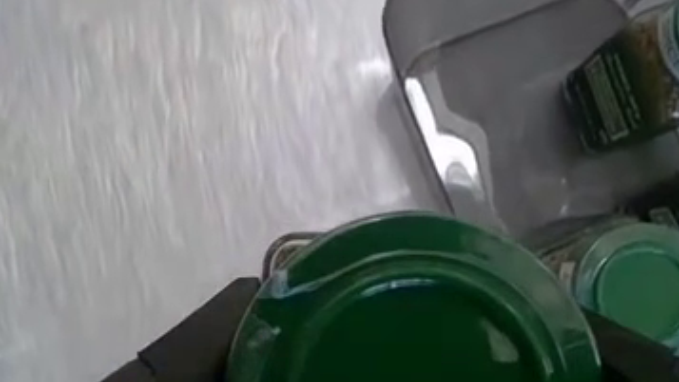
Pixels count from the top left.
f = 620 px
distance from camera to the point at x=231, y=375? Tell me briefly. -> 7 cm or so.
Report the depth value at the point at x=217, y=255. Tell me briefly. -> Maybe 31 cm.
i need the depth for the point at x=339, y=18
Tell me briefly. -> It's roughly 32 cm from the lens.
